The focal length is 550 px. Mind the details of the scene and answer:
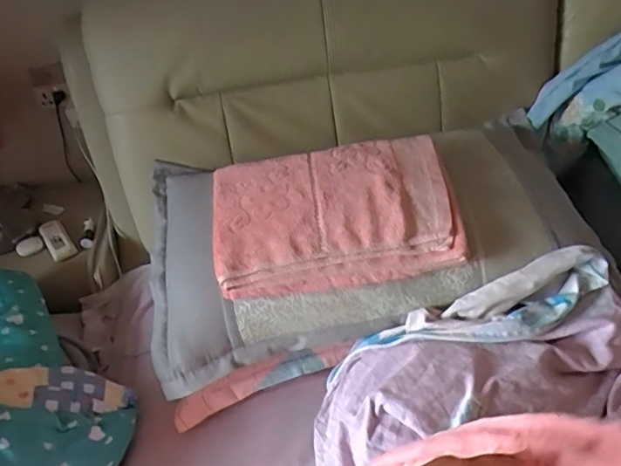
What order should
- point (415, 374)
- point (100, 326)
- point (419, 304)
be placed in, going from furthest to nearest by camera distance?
point (100, 326), point (419, 304), point (415, 374)

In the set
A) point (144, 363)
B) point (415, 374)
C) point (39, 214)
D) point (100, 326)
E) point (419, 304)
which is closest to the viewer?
point (415, 374)

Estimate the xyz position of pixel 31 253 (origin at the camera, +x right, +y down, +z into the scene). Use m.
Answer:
(-0.635, 0.047, 1.256)

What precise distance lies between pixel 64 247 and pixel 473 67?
951mm

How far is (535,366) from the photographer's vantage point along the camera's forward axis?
718mm

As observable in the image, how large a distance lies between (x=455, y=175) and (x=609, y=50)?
16.28 inches

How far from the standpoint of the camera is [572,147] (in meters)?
1.03

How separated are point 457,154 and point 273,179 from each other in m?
0.30

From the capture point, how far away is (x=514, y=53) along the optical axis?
106.5cm

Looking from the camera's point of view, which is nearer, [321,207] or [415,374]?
[415,374]

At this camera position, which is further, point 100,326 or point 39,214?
point 39,214

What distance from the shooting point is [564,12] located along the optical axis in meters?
1.05

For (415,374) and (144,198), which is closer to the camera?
(415,374)

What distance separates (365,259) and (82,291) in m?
0.77

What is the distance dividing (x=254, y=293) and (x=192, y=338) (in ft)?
0.44

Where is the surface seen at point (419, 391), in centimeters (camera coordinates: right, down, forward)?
(14.0, 20.3, 70.9)

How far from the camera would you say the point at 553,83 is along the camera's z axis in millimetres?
1048

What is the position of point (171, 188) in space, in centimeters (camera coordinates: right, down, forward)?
(-26.0, -8.4, 103.2)

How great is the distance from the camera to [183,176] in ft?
3.38

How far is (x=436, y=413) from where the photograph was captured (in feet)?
2.26

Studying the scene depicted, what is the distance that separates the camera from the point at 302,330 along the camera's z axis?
0.82 m

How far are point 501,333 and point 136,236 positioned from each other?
2.971 feet

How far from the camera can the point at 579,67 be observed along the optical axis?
101.6cm
